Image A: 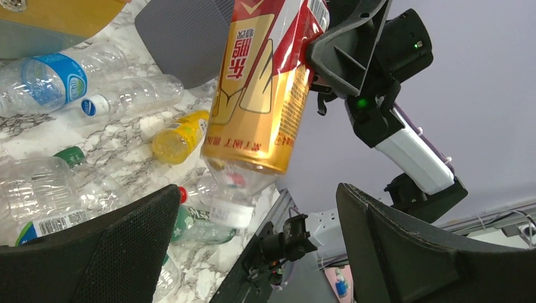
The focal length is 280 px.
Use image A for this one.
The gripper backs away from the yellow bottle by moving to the right.
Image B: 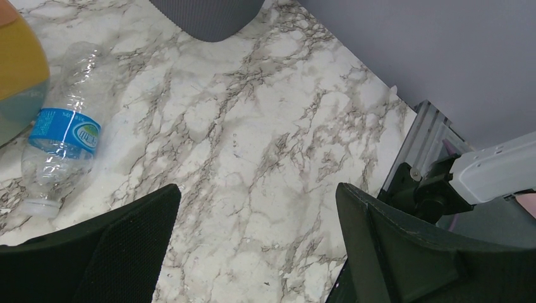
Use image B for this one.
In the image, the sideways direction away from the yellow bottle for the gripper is right.
